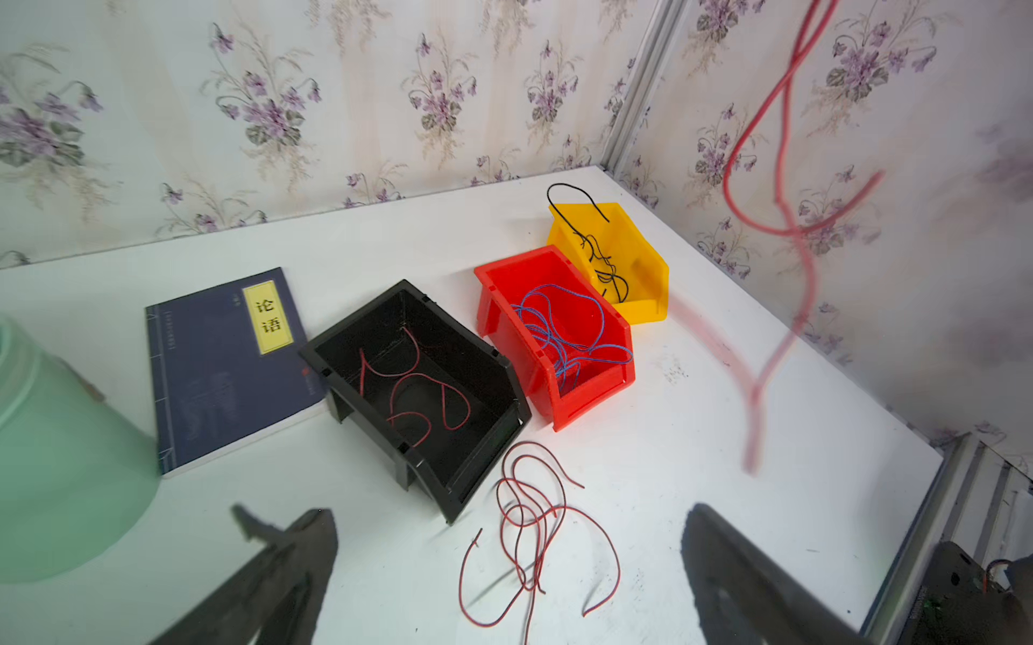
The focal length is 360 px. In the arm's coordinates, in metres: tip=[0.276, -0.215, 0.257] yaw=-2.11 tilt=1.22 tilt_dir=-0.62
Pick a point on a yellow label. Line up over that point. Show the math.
Yellow label: at (274, 337)
Going straight down, the gripper lands at: (442, 619)
Error right in the image ≈ -0.202 m
Error up in the image ≈ 0.215 m
Image right, in the arm's axes = (cos(yaw), sin(yaw)) = (cos(-2.11), sin(-2.11)) = (-0.513, -0.858)
Image up, in the arm's axes = (-sin(yaw), cos(yaw)) = (0.858, -0.513)
Move = error right * image right + error up * image up = -0.202 * (-0.513, -0.858) + 0.215 * (0.858, -0.513) = (0.288, 0.063) m
Goal = tip + move = (0.276, -0.215) + (0.288, 0.063) = (0.564, -0.152) m
Distance to move = sqrt(0.288^2 + 0.063^2) = 0.295 m
Lined up to begin with (within 0.02 m)? 0.295 >= 0.02, so no
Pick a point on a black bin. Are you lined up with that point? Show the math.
Black bin: at (450, 343)
Going straight down, the gripper lands at: (442, 619)
Error right in the image ≈ -0.022 m, ignoring height (the point only appears right of the landing spot because of the viewpoint)
Error up in the image ≈ 0.202 m
Image right, in the arm's axes = (cos(yaw), sin(yaw)) = (cos(-2.11), sin(-2.11)) = (-0.513, -0.858)
Image up, in the arm's axes = (-sin(yaw), cos(yaw)) = (0.858, -0.513)
Move = error right * image right + error up * image up = -0.022 * (-0.513, -0.858) + 0.202 * (0.858, -0.513) = (0.185, -0.085) m
Goal = tip + move = (0.276, -0.215) + (0.185, -0.085) = (0.461, -0.300) m
Distance to move = sqrt(0.185^2 + (-0.085)^2) = 0.204 m
Lined up (within 0.02 m)? 0.204 >= 0.02, so no
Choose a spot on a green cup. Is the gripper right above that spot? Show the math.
Green cup: at (98, 482)
Going straight down, the gripper lands at: (442, 619)
Error right in the image ≈ -0.237 m
Error up in the image ≈ 0.060 m
Image right, in the arm's axes = (cos(yaw), sin(yaw)) = (cos(-2.11), sin(-2.11)) = (-0.513, -0.858)
Image up, in the arm's axes = (-sin(yaw), cos(yaw)) = (0.858, -0.513)
Move = error right * image right + error up * image up = -0.237 * (-0.513, -0.858) + 0.060 * (0.858, -0.513) = (0.173, 0.173) m
Goal = tip + move = (0.276, -0.215) + (0.173, 0.173) = (0.449, -0.042) m
Distance to move = sqrt(0.173^2 + 0.173^2) = 0.245 m
Lined up (within 0.02 m)? 0.245 >= 0.02, so no
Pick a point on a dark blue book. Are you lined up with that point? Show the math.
Dark blue book: at (238, 386)
Going straight down, the gripper lands at: (442, 619)
Error right in the image ≈ -0.212 m
Error up in the image ≈ 0.159 m
Image right, in the arm's axes = (cos(yaw), sin(yaw)) = (cos(-2.11), sin(-2.11)) = (-0.513, -0.858)
Image up, in the arm's axes = (-sin(yaw), cos(yaw)) = (0.858, -0.513)
Move = error right * image right + error up * image up = -0.212 * (-0.513, -0.858) + 0.159 * (0.858, -0.513) = (0.245, 0.100) m
Goal = tip + move = (0.276, -0.215) + (0.245, 0.100) = (0.521, -0.115) m
Distance to move = sqrt(0.245^2 + 0.100^2) = 0.265 m
Lined up (within 0.02 m)? 0.265 >= 0.02, so no
